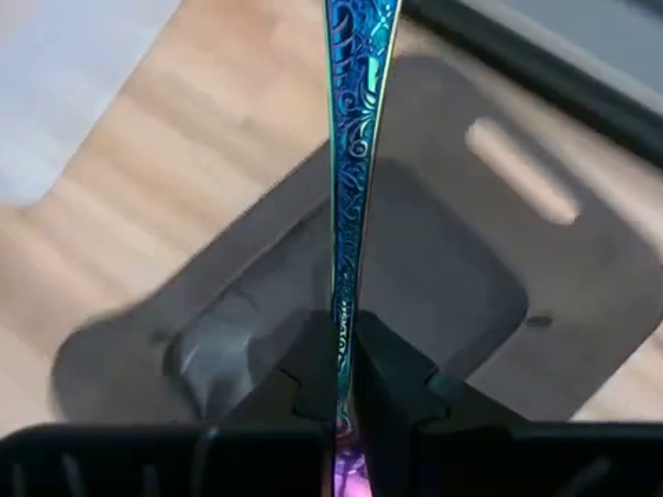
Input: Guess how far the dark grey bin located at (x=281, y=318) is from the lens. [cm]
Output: Depth: 24cm.
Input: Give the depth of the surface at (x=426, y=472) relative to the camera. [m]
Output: It's roughly 0.06m from the lens.
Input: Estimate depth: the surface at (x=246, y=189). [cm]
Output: 25cm from the camera.
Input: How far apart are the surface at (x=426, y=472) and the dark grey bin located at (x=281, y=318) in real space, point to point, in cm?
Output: Estimated: 18cm.
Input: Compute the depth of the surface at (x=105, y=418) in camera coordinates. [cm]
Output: The depth is 23cm.
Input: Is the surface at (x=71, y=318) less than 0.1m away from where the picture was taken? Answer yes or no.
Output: no
